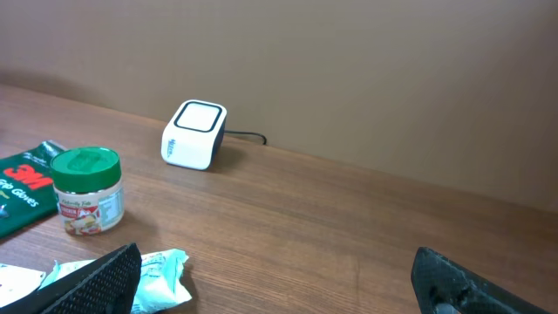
[INFO] the small container max extent (cm): 9.8
[INFO] the small container at <85, 171> to the teal packet at <28, 201> straight line (cm): 11.0
[INFO] the small container z distance from camera (cm): 29.5
